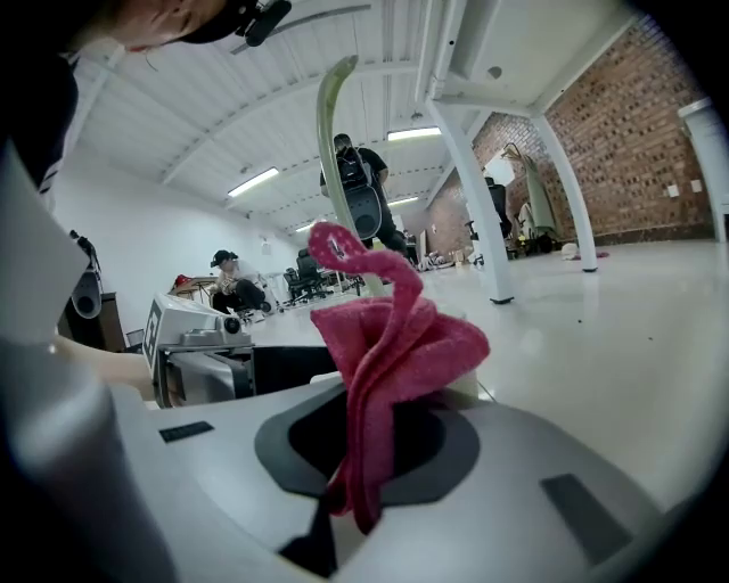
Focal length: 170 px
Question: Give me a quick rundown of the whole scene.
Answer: A wide fisheye view of a large white room with a glossy pale floor, bright ceiling lights and a brick wall on the right. A crumpled pink cloth is up close in front of the camera, over a grey and black device. A few people are around, along with chairs and white table-like legs in the background.

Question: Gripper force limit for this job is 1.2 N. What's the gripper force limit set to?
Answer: 1.2 N

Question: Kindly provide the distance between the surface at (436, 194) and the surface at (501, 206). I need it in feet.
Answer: 12.5 ft

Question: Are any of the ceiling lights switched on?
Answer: Yes, they're on.

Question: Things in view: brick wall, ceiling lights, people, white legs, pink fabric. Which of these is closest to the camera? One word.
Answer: Fabric

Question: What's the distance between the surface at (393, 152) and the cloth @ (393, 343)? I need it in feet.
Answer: 15.1 ft

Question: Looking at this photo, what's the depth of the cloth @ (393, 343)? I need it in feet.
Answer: 0.2 ft

